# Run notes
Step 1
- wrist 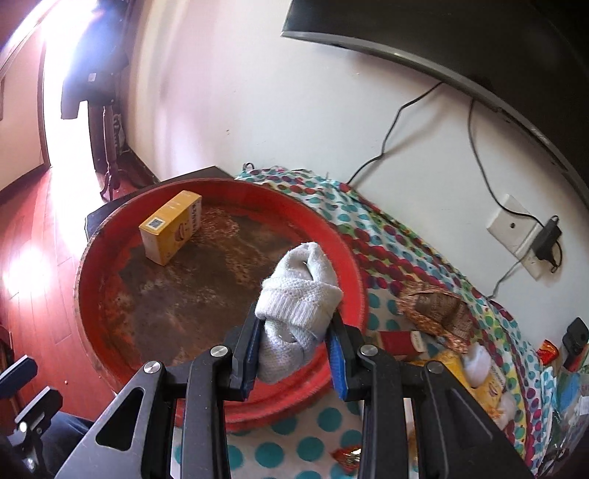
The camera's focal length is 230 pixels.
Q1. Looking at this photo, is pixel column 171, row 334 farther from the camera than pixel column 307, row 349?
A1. Yes

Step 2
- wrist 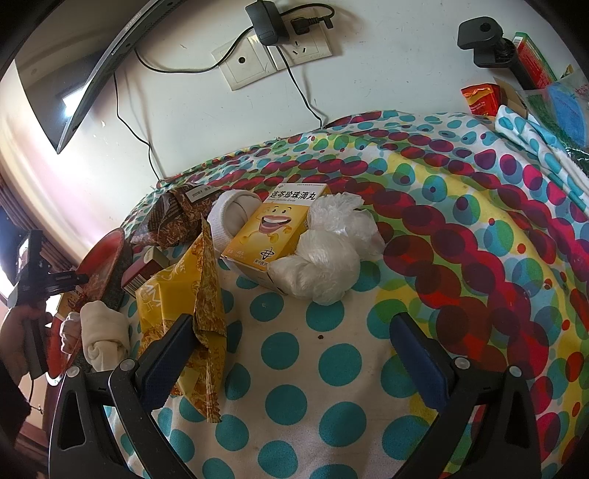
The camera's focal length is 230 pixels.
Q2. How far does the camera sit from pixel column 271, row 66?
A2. About 25.1 centimetres

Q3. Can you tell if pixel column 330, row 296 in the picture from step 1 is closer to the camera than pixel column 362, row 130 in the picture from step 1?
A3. Yes

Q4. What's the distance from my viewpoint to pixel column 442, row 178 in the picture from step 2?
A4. About 14.8 centimetres

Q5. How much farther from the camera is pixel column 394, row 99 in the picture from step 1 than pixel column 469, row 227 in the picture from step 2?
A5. 20.1 centimetres

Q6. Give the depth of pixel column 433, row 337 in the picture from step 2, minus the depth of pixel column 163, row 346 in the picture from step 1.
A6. -7.5 centimetres

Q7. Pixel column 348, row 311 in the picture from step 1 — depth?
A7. About 23.7 centimetres

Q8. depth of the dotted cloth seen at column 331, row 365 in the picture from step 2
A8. About 11.1 centimetres

